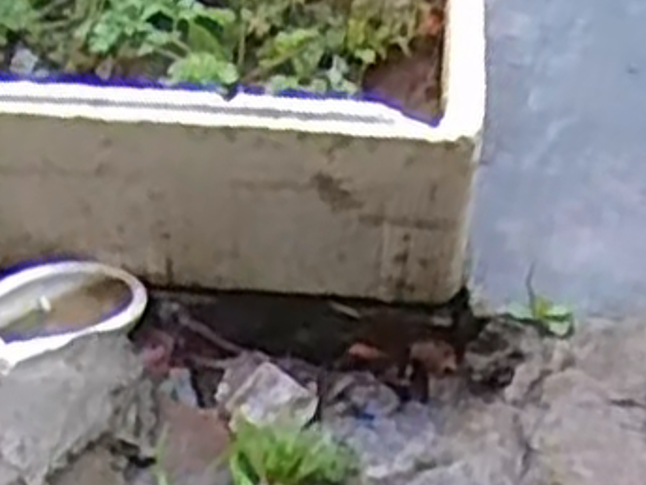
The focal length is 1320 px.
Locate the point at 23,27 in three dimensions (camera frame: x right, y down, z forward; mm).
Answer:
(-200, -144, 870)

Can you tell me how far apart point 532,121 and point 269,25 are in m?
0.243

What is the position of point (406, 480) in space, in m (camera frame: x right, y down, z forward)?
(0.051, 0.148, 0.828)

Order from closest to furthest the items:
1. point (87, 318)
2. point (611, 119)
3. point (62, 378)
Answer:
point (62, 378) → point (87, 318) → point (611, 119)

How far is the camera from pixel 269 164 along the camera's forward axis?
0.863 meters

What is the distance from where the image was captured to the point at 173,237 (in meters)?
0.920

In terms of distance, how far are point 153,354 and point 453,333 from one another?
218 millimetres

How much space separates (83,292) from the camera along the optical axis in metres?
0.947

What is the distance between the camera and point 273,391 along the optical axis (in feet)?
3.182

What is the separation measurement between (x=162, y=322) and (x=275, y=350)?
90 millimetres

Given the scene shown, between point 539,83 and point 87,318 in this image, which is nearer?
point 87,318

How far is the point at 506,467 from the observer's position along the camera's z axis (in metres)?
0.810

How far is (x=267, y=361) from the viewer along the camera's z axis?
0.980 metres

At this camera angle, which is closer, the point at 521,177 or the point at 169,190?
the point at 169,190

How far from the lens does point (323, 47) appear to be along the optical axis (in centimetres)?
92.7

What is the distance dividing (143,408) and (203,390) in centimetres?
10.0

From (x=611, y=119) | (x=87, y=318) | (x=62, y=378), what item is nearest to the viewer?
(x=62, y=378)

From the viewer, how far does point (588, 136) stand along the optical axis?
3.417 ft

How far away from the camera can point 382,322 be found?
0.977 metres

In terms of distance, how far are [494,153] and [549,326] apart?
0.147 m

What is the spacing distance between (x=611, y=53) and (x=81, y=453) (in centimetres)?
54.9

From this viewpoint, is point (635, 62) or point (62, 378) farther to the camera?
point (635, 62)

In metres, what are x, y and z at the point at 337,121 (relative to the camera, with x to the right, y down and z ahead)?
(0.009, -0.077, 0.839)
